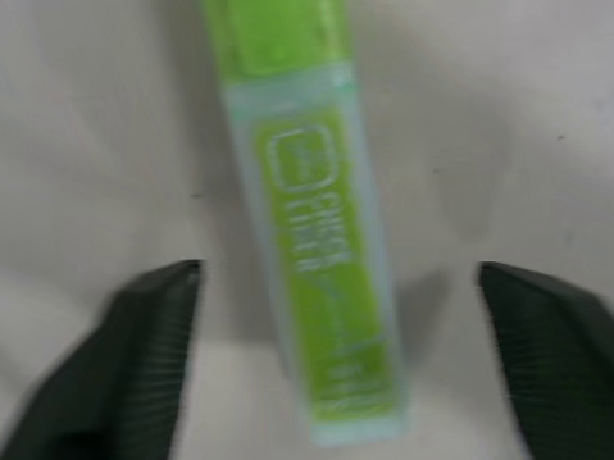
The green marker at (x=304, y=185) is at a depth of 3.6 in.
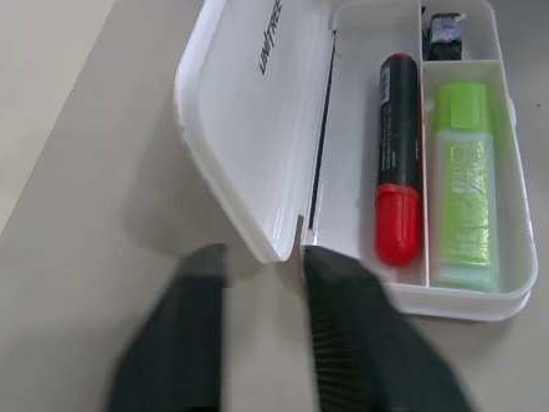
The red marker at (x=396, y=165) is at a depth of 8.7 in.
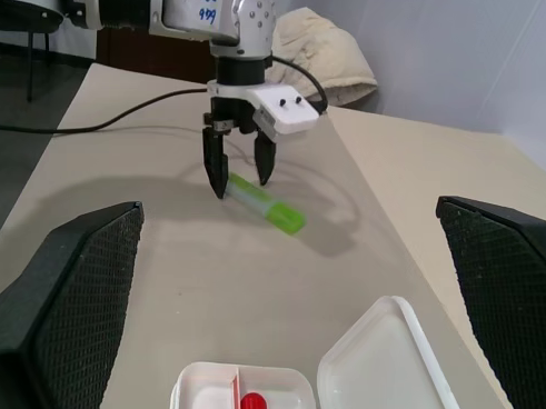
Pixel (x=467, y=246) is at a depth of 3.6 in.
